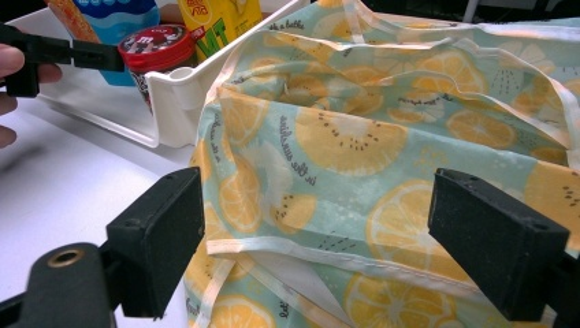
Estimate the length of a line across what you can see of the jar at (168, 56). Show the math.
Real span ≈ 6.2 cm
Endpoints: (131, 75), (193, 44)
Span in the image = √((193 − 131)² + (75 − 44)²) = 69 px
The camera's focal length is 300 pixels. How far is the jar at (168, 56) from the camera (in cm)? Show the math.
Depth = focal length × real span / span in the image = 300 × 6.2 / 69 = 27.0 cm
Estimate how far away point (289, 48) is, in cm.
21.2
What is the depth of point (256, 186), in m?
0.158
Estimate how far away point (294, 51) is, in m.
0.213
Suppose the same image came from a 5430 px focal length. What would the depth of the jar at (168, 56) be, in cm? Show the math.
Depth = focal length × real span / span in the image = 5430 × 6.2 / 69 = 487.9 cm
